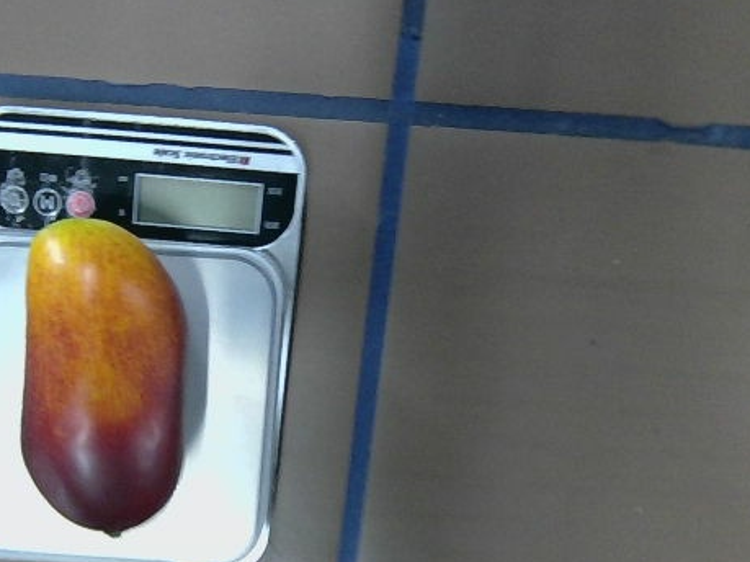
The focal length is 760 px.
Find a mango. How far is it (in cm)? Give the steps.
Position in the image: (105, 329)
Edges: (99, 529), (108, 222)
Apparent size = √((108 - 99)² + (529 - 222)²) = 307 px
True size ≈ 11.4 cm
Distance from the camera = focal length × true size / apparent size = 760 × 11.4 / 307 = 28.2 cm
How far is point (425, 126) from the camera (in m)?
0.34
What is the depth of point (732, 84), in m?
0.34
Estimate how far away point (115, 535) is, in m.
0.29
